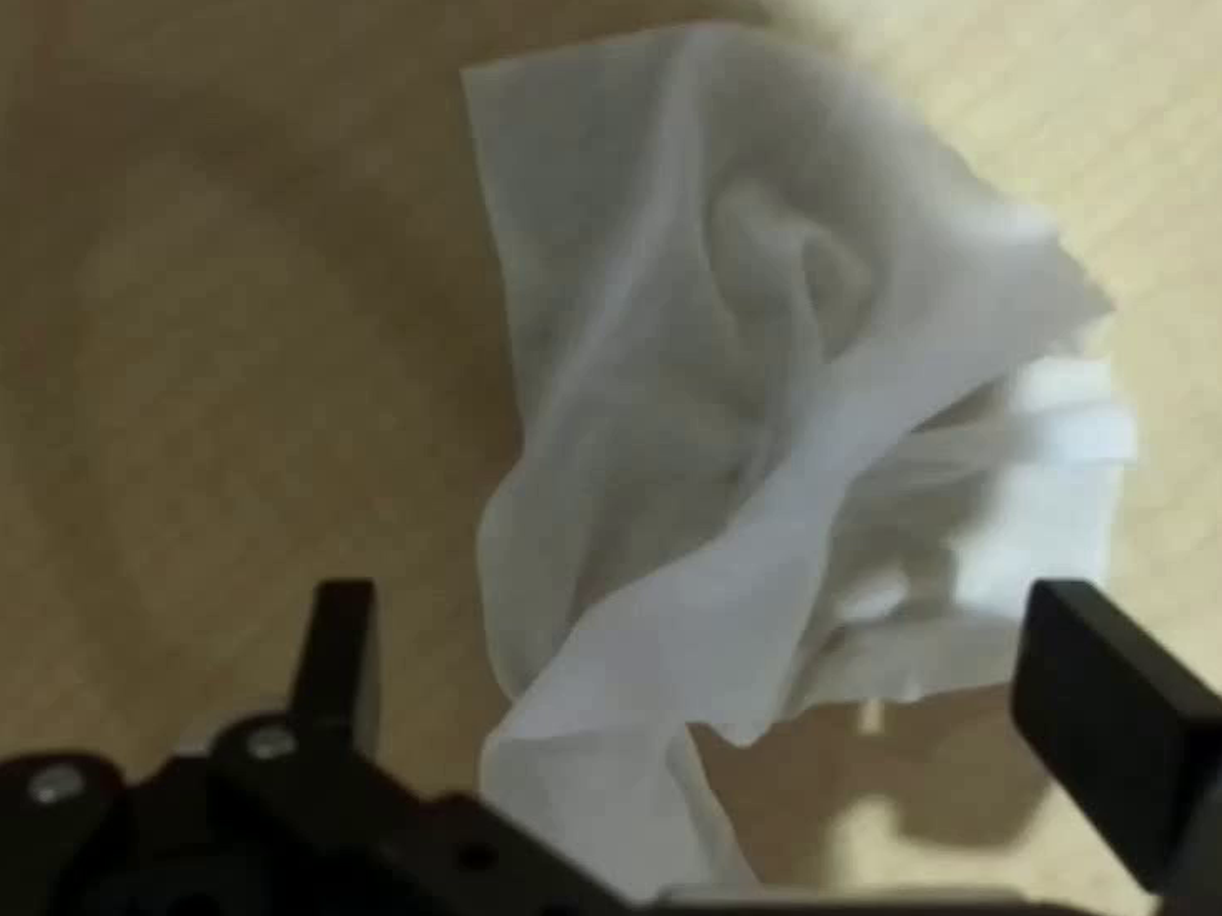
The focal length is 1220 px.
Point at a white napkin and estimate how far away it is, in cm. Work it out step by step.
Location: (830, 441)
Endpoints: (518, 464), (1133, 449)
Apparent size = √((1133 - 518)² + (464 - 449)²) = 615 px
Real size ≈ 9.1 cm
Depth = focal length · real size / apparent size = 1220 · 9.1 / 615 = 18.1 cm
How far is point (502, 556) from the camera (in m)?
0.194
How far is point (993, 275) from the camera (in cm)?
16.8
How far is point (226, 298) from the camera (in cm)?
19.0
